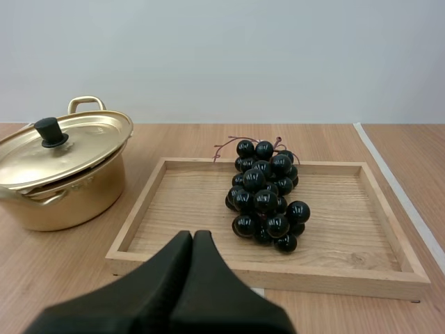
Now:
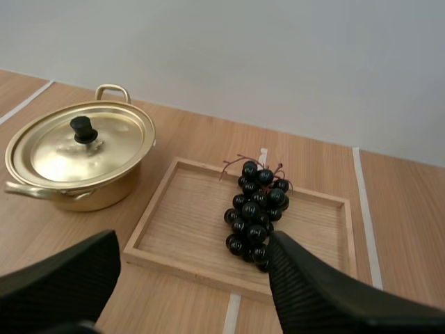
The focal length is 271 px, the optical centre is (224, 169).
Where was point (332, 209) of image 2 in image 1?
[350, 177]
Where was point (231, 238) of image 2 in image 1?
[236, 218]
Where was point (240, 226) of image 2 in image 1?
[245, 198]
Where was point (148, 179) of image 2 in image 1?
[135, 187]
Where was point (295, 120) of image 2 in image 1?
[285, 106]
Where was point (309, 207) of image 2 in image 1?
[323, 179]
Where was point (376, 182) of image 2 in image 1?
[390, 148]
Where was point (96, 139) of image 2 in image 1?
[66, 141]
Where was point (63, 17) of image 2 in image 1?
[33, 50]
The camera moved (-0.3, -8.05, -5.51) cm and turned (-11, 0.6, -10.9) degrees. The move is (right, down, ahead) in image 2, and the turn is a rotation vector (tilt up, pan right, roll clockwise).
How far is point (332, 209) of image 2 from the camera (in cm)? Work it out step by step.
In image 1: (350, 177)
Lens distortion: small
With the camera's turn undone = (350, 177) rotated by (11, -0.6, 10.9) degrees = (348, 149)
Parallax in y = 149 - 209 = -60 px
Pixels from centre = 149 - 169 = -20 px
Depth = (focal length × move down - pixels from centre × move ahead) / parallax = (271 × (-8.05) - (-20) × (-5.51)) / (-60) = (-2181.55 - 110.2) / (-60) = -2291.75 / (-60) = 38.2 cm
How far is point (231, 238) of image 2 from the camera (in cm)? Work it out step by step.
In image 1: (236, 218)
Lens distortion: small
With the camera's turn undone = (236, 218) rotated by (11, -0.6, 10.9) degrees = (229, 167)
Parallax in y = 167 - 238 = -71 px
Pixels from centre = 167 - 169 = -2 px
Depth = (focal length × move down - pixels from centre × move ahead) / parallax = (271 × (-8.05) - (-2) × (-5.51)) / (-71) = (-2181.55 - 11.02) / (-71) = -2192.57 / (-71) = 30.9 cm
